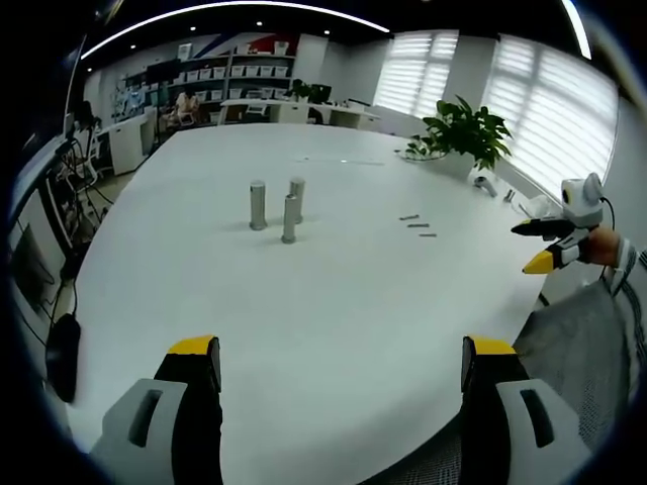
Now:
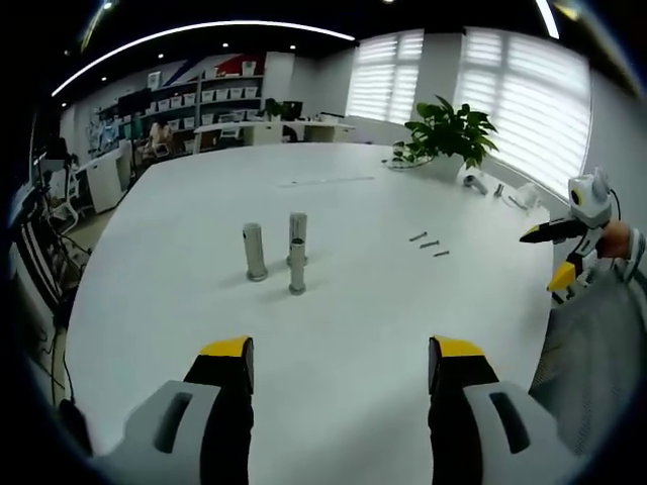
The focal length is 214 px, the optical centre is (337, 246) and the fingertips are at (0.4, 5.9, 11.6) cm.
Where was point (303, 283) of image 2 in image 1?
[294, 235]
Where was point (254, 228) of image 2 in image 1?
[259, 186]
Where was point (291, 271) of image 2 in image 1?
[284, 223]
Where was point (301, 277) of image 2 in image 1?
[292, 229]
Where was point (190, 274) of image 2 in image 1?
[201, 220]
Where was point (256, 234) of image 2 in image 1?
[260, 192]
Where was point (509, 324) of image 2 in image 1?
[486, 311]
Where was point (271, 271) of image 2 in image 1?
[270, 224]
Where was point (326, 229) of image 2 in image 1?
[326, 199]
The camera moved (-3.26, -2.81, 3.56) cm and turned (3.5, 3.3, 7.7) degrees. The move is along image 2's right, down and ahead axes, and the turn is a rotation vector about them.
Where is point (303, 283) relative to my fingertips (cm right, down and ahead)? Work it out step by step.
Same point in image 1: (294, 235)
Lens distortion: small
Corrected for the turn = (294, 235) rotated by (-3.5, -3.3, -7.7) degrees = (281, 255)
Parallax in y = 255 - 283 = -28 px
Pixels from centre = 255 - 246 = 9 px
Depth = (focal length * move down - pixels from centre * move ahead) / parallax = (214 * (-2.81) - 9 * 3.56) / (-28) = (-601.34 - 32.04) / (-28) = -633.38 / (-28) = 22.6 cm
Right of the camera = (x - centre x) * depth / focal length = (303 - 337) * 22.6 / 214 = -3.6 cm
Down from the camera = (y - centre y) * depth / focal length = (283 - 246) * 22.6 / 214 = 3.9 cm
Offset = (right, down, depth) - fingertips = (-3.6, 3.9, 22.6) - (0.4, 5.9, 11.6) = (-4.0, -2.0, 11.0) cm
If I closed now, would that point be between the fingertips? no
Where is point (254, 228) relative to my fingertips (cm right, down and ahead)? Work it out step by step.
Same point in image 1: (259, 186)
Lens distortion: too large to triangulate
Estimated depth ≈ 19.7 cm
Right of the camera ≈ -8.1 cm
Down from the camera ≈ -1.7 cm
Offset = (right, down, depth) - fingertips = (-8.1, -1.7, 19.7) - (0.4, 5.9, 11.6) = (-8.5, -7.6, 8.1) cm
If I closed now, would that point be between the fingertips? no
